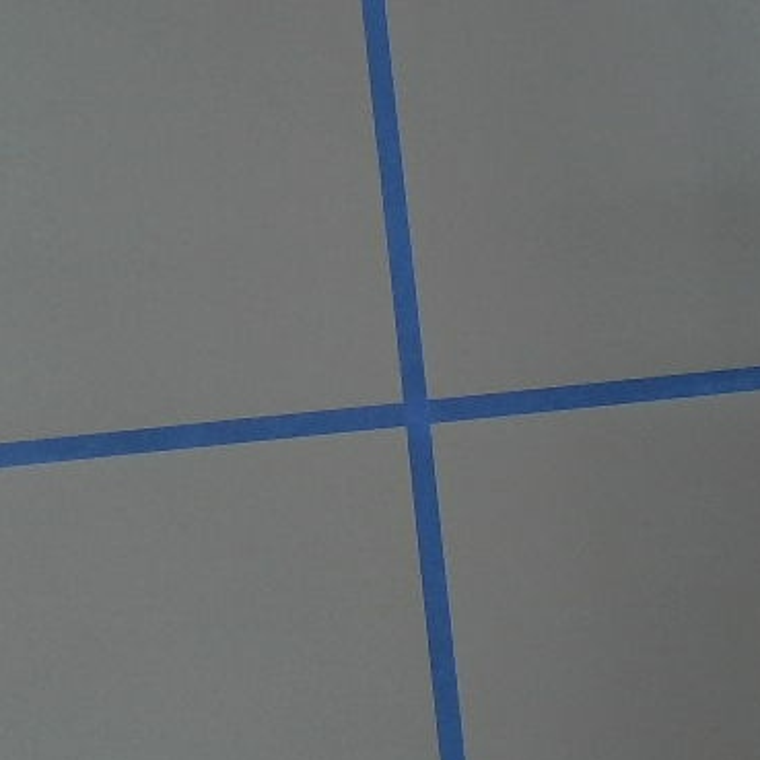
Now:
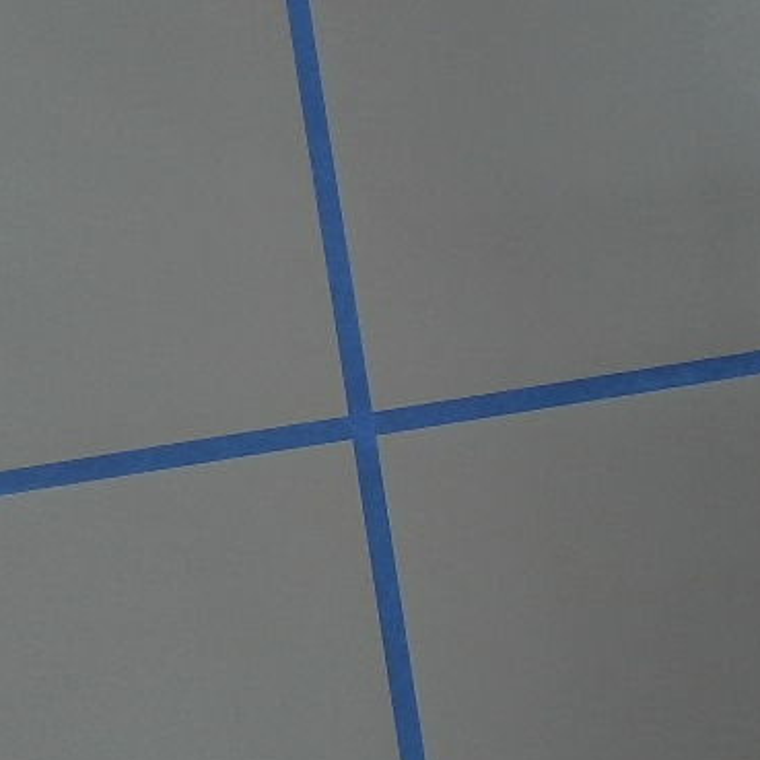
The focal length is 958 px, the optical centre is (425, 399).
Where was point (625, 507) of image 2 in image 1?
[677, 510]
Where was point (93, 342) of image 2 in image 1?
[148, 314]
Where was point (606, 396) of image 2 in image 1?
[664, 397]
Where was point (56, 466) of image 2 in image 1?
[104, 437]
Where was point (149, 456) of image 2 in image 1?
[199, 432]
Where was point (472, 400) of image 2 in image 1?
[529, 394]
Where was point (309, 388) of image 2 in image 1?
[365, 372]
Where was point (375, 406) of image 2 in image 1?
[431, 394]
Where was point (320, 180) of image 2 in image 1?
[386, 162]
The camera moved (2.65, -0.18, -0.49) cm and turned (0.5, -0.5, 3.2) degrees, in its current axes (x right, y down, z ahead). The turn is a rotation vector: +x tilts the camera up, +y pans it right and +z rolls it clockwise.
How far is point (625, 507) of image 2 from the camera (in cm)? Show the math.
Same point in image 1: (677, 510)
Lens distortion: small
Corrected for the turn = (677, 510) rotated by (-0.5, 0.5, -3.2) degrees = (692, 504)
Parallax in x = 692 - 625 = 67 px
Pixels from centre = 692 - 425 = 267 px
Depth = (focal length * move right - pixels from centre * move ahead) / parallax = (958 * 2.65 - 267 * (-0.49)) / 67 = (2538.7 - (-130.83)) / 67 = 2669.53 / 67 = 39.8 cm
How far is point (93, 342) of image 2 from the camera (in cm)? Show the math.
Same point in image 1: (148, 314)
Lens distortion: small
Corrected for the turn = (148, 314) rotated by (-0.5, 0.5, -3.2) degrees = (153, 338)
Parallax in x = 153 - 93 = 60 px
Pixels from centre = 153 - 425 = -272 px
Depth = (focal length * move right - pixels from centre * move ahead) / parallax = (958 * 2.65 - (-272) * (-0.49)) / 60 = (2538.7 - 133.28) / 60 = 2405.42 / 60 = 40.1 cm
